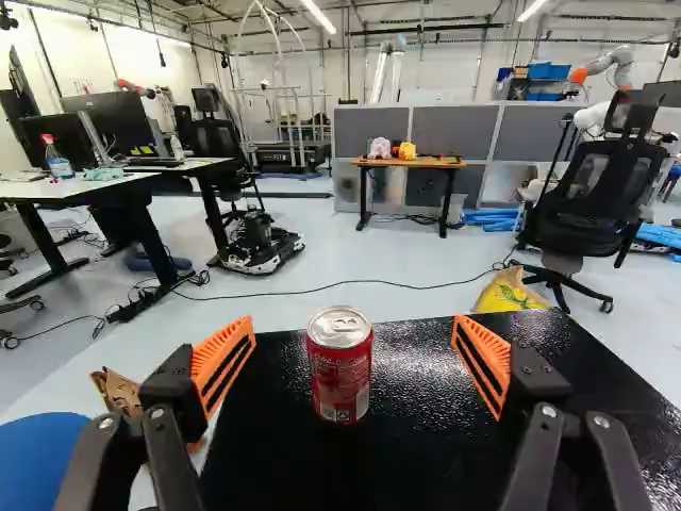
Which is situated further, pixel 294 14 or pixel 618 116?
pixel 294 14

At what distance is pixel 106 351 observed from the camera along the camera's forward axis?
4.373 feet

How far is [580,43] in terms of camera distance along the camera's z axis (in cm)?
542.8

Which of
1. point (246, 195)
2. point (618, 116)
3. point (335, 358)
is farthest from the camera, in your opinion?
point (246, 195)

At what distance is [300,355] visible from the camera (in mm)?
324

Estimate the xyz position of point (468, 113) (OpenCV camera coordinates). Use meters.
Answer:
(1.158, -1.535, 2.510)

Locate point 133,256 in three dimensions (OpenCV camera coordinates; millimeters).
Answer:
(-1872, -102, 2150)

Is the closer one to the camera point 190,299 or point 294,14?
point 190,299

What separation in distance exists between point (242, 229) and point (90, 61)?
6249mm

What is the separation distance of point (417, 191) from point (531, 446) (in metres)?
3.08

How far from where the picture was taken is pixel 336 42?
233.69 inches

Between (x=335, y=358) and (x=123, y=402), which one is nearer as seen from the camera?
(x=335, y=358)

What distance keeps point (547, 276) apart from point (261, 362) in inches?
76.39

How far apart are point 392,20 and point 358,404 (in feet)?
27.52

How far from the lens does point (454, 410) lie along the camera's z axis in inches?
10.19

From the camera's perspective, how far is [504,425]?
0.12 m

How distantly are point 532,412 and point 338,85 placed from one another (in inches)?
305.30

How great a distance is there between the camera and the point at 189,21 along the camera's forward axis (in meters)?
6.00

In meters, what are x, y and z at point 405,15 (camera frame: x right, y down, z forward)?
(1.268, -5.973, 5.883)

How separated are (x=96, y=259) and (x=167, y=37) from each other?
655.7 cm

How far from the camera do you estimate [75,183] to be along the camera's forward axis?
4.256 ft

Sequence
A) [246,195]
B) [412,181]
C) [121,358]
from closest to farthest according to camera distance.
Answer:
1. [121,358]
2. [412,181]
3. [246,195]

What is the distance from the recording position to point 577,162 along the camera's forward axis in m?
1.26
